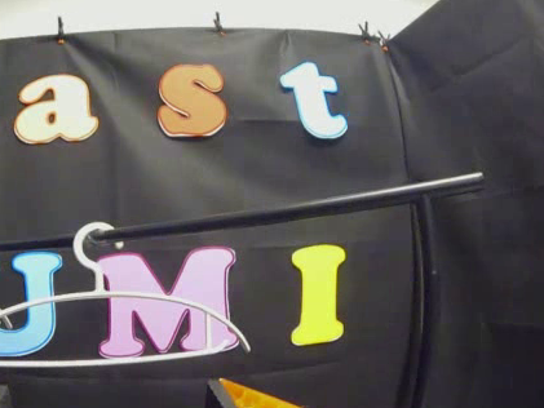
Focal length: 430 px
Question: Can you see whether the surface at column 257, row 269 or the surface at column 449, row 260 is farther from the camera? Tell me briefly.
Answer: The surface at column 449, row 260 sits farther back.

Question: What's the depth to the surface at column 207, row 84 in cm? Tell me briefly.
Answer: That's 112.3 centimeters.

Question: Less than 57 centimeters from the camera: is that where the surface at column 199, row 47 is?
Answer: No.

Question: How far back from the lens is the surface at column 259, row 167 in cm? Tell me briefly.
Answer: About 110.2 centimeters from the camera.

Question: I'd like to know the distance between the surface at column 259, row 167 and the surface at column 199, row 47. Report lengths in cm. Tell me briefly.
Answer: They're about 45.8 centimeters apart.

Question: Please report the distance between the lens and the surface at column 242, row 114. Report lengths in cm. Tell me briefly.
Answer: It's about 113.3 centimeters away.

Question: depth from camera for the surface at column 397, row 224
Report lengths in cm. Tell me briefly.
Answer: Estimated at 118.7 centimeters.

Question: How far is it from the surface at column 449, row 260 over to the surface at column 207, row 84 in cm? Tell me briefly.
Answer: Looks like 91.3 centimeters.

